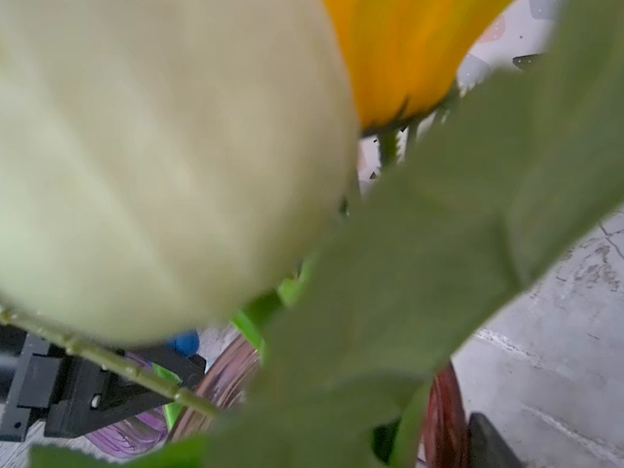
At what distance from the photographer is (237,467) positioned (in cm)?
7.1

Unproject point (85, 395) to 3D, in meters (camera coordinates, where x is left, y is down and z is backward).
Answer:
(0.132, 0.089, -0.264)

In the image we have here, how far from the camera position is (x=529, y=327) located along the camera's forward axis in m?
0.31

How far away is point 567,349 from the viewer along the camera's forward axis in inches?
11.21

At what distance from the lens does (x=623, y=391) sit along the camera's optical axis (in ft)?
0.82

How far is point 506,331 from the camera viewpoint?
1.055 ft

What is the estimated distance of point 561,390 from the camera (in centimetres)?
27.2

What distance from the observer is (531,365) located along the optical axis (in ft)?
0.96

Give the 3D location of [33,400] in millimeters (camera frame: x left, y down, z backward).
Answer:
(152, 85, -250)

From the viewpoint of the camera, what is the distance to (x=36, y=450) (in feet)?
0.24

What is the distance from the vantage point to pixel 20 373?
25.3 centimetres
